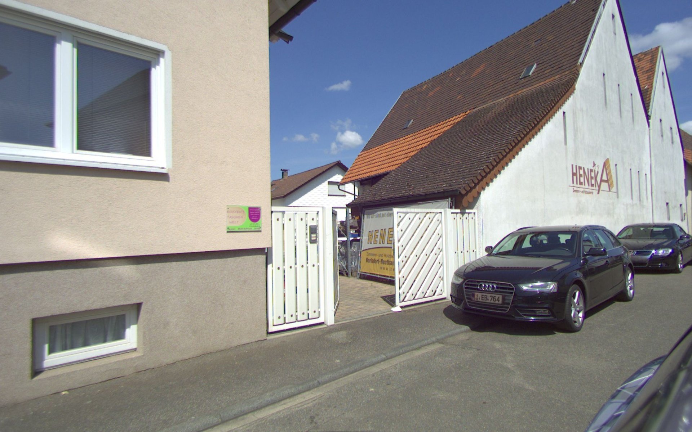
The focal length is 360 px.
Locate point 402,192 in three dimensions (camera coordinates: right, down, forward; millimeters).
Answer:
(1590, -497, 9260)

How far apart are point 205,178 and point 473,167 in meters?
5.94

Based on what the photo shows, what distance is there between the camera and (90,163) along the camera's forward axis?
3594 millimetres

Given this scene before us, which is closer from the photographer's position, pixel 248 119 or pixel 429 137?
pixel 248 119

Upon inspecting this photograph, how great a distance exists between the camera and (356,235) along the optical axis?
10831mm

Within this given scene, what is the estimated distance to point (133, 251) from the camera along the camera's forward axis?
3.86 meters

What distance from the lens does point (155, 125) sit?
13.6ft

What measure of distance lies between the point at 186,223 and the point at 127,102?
154 cm

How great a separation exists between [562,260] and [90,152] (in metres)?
6.21

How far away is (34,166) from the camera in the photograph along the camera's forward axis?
131 inches

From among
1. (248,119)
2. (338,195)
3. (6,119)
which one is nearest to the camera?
(6,119)

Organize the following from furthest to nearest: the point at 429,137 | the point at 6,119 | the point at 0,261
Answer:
the point at 429,137
the point at 6,119
the point at 0,261

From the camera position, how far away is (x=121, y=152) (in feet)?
13.3

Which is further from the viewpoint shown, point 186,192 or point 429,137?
point 429,137

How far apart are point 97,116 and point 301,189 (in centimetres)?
2671

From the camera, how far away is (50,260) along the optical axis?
3377 millimetres

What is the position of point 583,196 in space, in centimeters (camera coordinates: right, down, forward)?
(761, -48, 1123)

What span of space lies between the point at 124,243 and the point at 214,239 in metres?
0.97

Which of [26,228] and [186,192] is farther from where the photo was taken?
[186,192]

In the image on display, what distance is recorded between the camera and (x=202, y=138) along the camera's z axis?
4404 millimetres

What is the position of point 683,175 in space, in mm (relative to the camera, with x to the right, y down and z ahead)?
(20406, -2071, 21324)

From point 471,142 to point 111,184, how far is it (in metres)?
9.06

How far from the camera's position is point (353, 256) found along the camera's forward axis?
35.5ft
